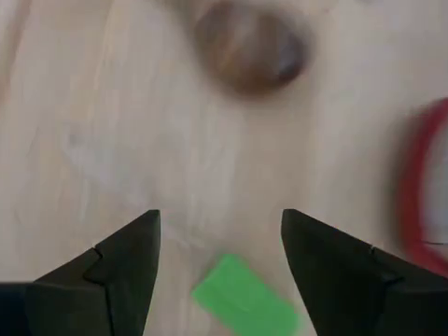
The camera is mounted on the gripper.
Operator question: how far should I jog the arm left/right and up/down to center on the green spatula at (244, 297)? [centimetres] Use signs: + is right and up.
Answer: (2, -7)
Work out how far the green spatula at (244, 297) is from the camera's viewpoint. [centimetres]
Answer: 17
